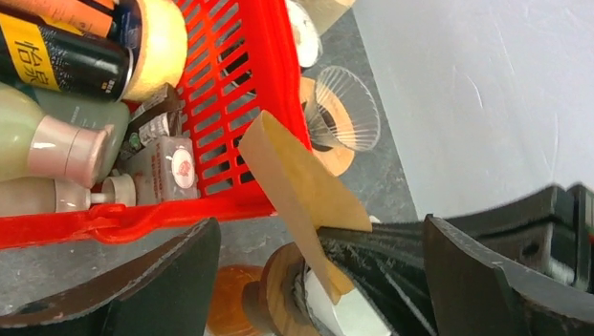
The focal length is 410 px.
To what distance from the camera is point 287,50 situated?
0.326m

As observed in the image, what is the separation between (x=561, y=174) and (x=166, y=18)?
0.618 m

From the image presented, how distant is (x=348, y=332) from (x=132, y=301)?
255 millimetres

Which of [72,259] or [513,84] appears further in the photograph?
[513,84]

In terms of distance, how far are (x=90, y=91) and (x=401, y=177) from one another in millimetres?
573

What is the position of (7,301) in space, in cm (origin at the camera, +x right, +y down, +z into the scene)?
(-24.7, 11.4, 36.5)

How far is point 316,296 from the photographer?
313 mm

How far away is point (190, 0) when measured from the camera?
1.322 ft

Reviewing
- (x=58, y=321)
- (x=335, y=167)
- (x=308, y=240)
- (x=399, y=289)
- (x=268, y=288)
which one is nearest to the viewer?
(x=58, y=321)

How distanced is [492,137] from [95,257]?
64.0 cm

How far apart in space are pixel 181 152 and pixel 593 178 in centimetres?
60.9

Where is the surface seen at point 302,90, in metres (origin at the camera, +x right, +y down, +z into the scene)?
(0.007, -0.087, 0.468)

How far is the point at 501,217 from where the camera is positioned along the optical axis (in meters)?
0.177

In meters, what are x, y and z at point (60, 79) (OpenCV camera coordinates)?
(-0.191, -0.072, 0.349)

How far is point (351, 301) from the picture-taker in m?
0.313

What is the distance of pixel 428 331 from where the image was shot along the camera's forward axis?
19.9cm

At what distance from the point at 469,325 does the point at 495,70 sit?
0.713 m

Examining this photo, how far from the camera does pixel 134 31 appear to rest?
39.3 centimetres

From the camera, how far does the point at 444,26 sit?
772mm

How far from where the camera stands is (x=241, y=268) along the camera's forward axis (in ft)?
1.531

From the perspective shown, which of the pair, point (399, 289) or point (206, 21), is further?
point (206, 21)

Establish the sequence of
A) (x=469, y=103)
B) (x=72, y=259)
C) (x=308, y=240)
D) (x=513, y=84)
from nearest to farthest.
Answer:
(x=308, y=240)
(x=72, y=259)
(x=513, y=84)
(x=469, y=103)

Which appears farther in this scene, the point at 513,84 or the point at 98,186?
the point at 513,84
